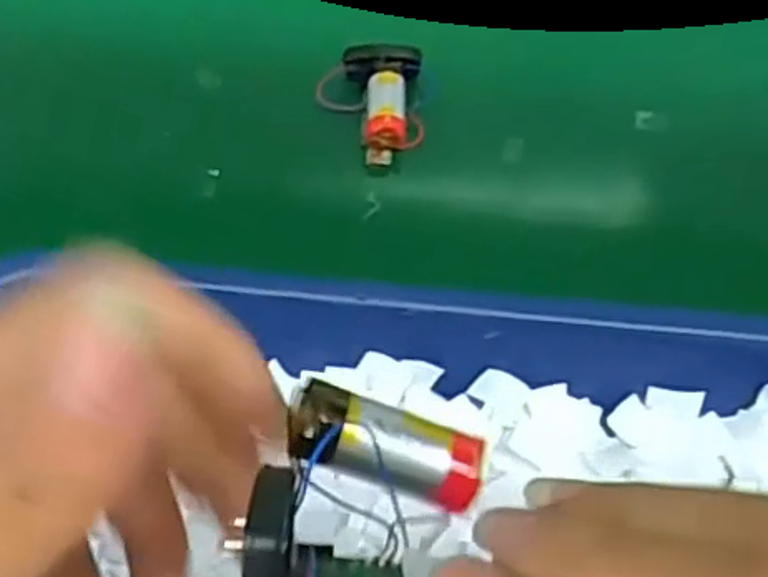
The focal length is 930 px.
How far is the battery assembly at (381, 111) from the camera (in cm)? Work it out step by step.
Endpoints: (371, 43), (371, 169)
Actual size ~ 5.3 cm
Size in the image = 169 - 43 = 126 px
Depth = focal length * actual size / size in the image = 930 * 5.3 / 126 = 39.1 cm
